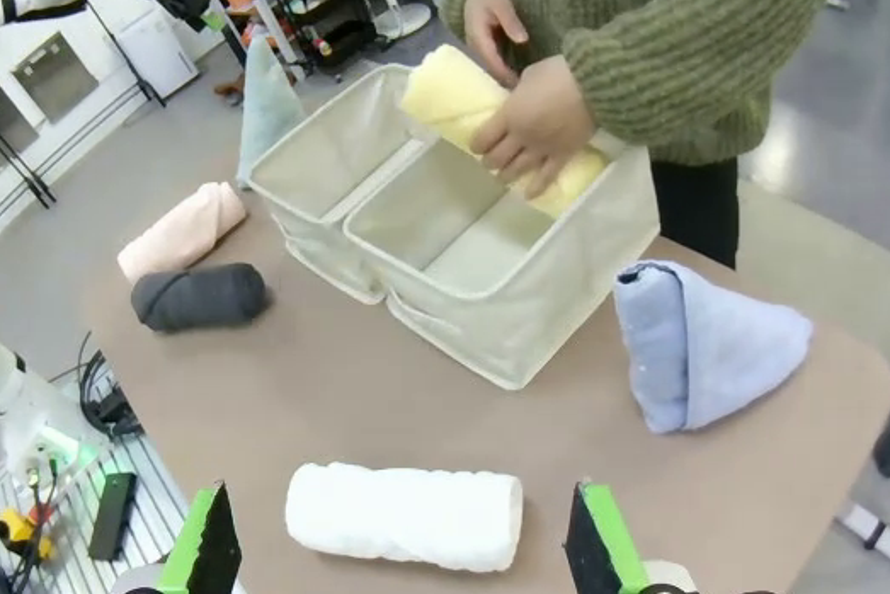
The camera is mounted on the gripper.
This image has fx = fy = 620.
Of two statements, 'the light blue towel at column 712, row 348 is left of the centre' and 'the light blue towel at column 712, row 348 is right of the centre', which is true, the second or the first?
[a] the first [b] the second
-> [b]
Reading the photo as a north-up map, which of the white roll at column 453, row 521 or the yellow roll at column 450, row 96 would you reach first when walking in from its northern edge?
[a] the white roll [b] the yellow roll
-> [b]
